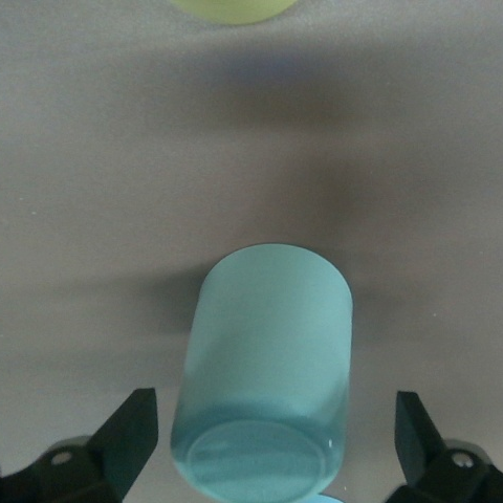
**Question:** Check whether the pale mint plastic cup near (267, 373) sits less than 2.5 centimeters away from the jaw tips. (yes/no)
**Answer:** No

